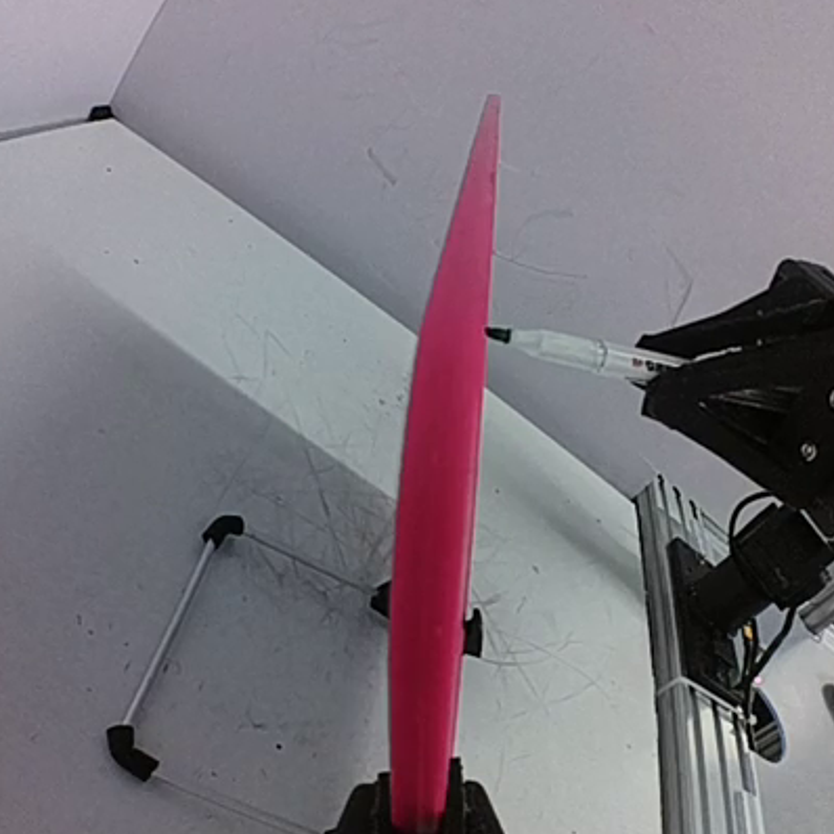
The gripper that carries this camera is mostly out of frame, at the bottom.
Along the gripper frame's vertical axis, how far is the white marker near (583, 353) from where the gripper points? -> up by 1.0 inches
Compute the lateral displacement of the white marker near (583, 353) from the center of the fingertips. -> right by 1.8 inches
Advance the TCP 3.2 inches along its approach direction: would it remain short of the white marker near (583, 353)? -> yes
